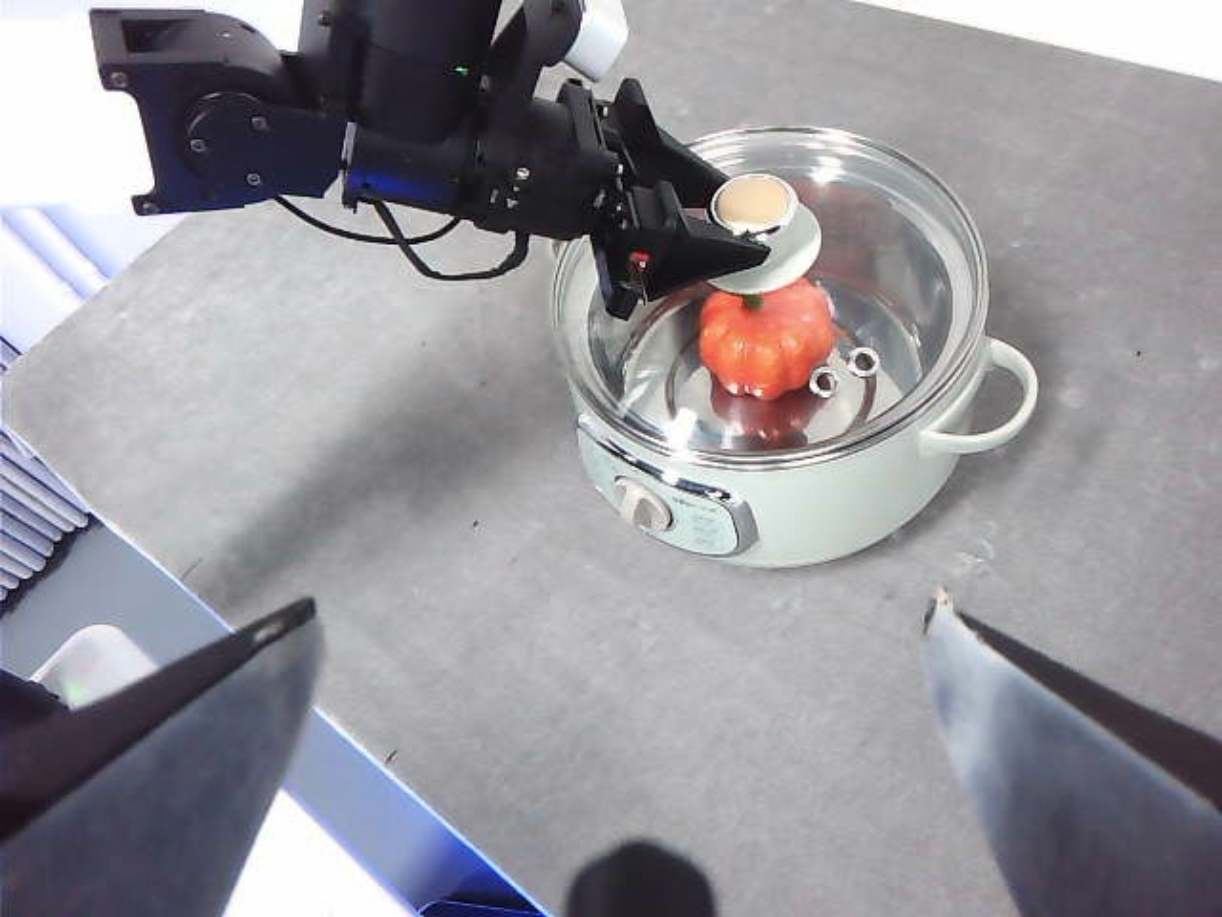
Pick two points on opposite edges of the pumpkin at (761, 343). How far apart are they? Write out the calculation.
Real size ≈ 8.3 cm
Opposite edges: (699, 352), (835, 333)
Size in pixels = √((835 − 699)² + (352 − 333)²) = 137 px
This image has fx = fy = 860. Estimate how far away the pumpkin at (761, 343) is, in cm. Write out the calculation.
Depth = focal length × real size / size in pixels = 860 × 8.3 / 137 = 52.1 cm
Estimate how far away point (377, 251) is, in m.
0.772
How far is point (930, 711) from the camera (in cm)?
47.9
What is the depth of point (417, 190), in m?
0.362
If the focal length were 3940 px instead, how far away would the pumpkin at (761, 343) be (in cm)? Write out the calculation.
Depth = focal length × real size / size in pixels = 3940 × 8.3 / 137 = 238.7 cm
